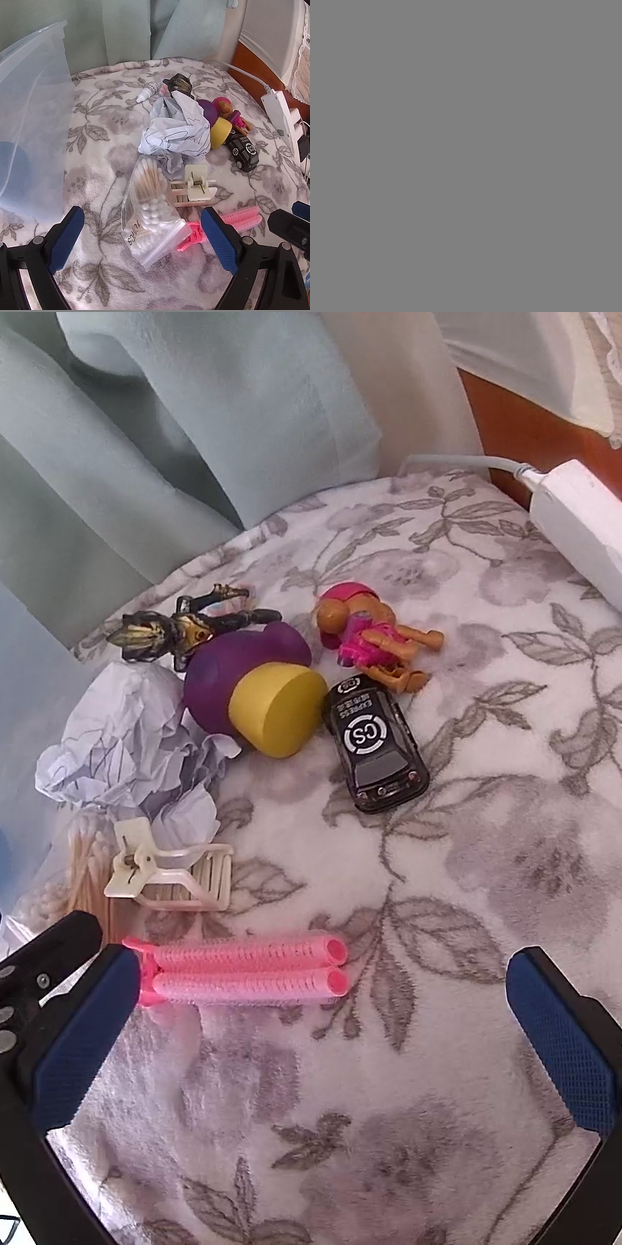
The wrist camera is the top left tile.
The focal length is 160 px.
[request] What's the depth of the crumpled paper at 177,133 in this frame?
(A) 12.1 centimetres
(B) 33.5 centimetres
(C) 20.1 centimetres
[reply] (A)
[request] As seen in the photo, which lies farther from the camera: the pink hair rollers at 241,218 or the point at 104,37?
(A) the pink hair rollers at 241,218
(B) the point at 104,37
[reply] (B)
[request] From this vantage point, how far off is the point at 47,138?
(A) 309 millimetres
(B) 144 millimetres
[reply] (B)
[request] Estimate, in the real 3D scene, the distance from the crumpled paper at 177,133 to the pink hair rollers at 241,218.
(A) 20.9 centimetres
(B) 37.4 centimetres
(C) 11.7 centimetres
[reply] (C)
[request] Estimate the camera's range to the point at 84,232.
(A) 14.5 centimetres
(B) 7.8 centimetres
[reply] (A)
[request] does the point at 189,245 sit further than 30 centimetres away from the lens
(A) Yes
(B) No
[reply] (B)
